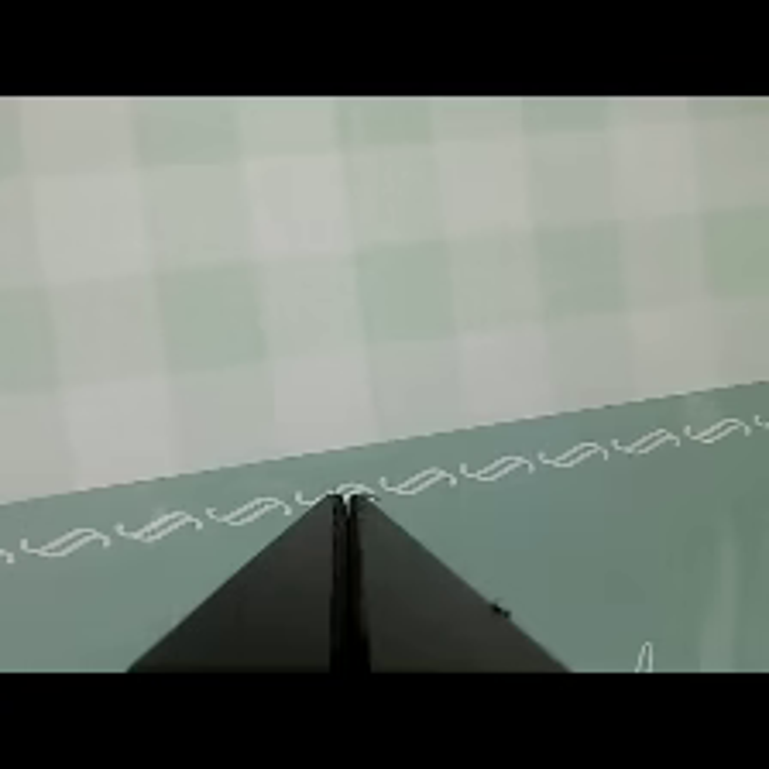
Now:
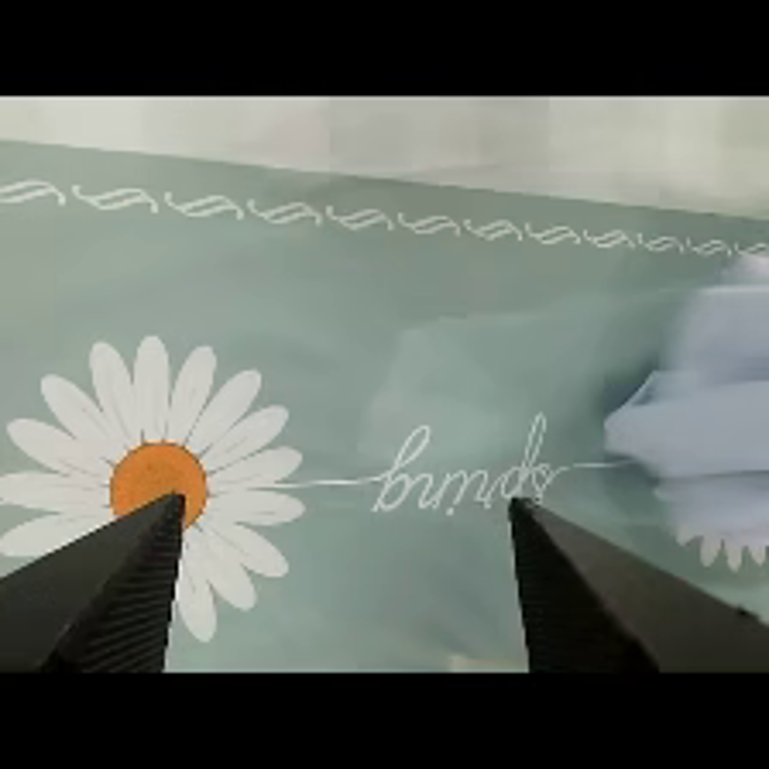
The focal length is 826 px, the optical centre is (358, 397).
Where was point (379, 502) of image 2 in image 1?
out of view
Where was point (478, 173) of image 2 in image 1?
[557, 401]
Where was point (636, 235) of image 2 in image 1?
[757, 420]
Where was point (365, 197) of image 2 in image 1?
[430, 460]
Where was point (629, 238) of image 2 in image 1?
[748, 426]
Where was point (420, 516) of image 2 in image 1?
out of view
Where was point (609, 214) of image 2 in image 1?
[720, 405]
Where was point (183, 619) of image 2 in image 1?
out of view
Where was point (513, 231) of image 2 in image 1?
[603, 454]
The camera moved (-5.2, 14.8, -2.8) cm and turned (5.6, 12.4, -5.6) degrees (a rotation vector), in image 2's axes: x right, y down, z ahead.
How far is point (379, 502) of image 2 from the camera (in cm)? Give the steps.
In image 1: out of view, so can't triangulate
Depth ≈ 36.2 cm
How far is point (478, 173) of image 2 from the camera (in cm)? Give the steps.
In image 1: (557, 401)
Lens distortion: small
Corrected for the turn = (557, 401) rotated by (-5.6, -12.4, 5.6) degrees = (370, 491)
Parallax in y = 491 - 173 = 318 px
Pixels from centre = 491 - 397 = 94 px
Depth = (focal length · move down - pixels from centre · move ahead) / parallax = (826 · 14.8 - 94 · (-2.8)) / 318 = (12224.8 - (-263.2)) / 318 = 12488 / 318 = 39.3 cm
